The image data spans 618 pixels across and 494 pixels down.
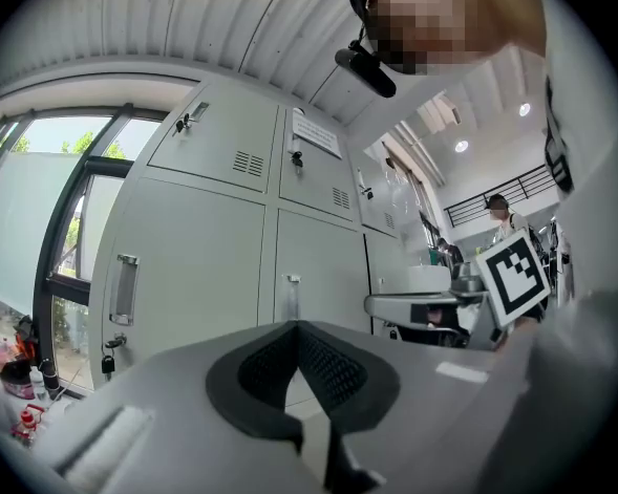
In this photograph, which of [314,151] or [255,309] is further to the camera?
[314,151]

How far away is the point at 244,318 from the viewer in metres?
0.244

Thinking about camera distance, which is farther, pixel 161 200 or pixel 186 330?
pixel 161 200

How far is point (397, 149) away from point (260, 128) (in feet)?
17.837

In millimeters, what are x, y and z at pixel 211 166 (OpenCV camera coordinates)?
(-203, -171, 276)

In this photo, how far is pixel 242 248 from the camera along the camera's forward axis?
0.905ft

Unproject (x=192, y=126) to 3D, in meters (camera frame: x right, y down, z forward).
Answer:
(-0.275, -0.290, 0.265)

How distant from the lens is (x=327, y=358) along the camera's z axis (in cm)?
7.5

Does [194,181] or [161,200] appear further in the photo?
[194,181]

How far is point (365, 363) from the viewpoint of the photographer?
0.192ft

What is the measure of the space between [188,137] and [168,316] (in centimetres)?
36.6

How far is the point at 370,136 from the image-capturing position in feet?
4.782

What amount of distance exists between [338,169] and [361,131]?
1.373m

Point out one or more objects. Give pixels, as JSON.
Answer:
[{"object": "window", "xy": [41, 221]}]

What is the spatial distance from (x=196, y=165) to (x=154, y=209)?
12.5cm

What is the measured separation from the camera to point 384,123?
50.49 inches

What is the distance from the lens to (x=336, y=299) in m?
0.363

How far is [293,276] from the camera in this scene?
0.317 metres
